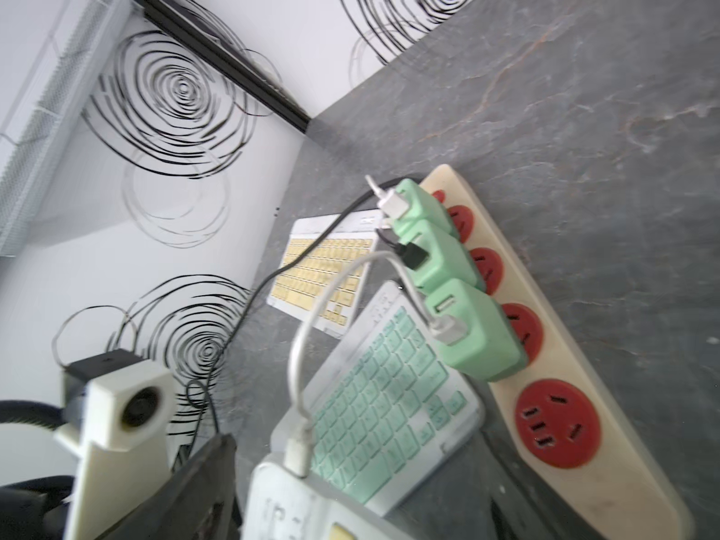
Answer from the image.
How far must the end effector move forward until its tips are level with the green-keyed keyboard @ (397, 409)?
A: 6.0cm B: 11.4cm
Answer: B
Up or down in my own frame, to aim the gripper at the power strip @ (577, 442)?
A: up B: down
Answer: B
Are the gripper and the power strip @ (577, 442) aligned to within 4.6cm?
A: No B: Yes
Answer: A
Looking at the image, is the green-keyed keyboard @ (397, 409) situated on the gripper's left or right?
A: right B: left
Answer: A
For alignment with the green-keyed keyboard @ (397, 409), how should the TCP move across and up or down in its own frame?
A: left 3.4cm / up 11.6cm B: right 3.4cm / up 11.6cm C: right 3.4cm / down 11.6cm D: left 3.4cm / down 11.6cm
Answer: C
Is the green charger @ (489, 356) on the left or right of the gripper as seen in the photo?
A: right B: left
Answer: A
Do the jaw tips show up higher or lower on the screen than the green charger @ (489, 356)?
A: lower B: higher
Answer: A
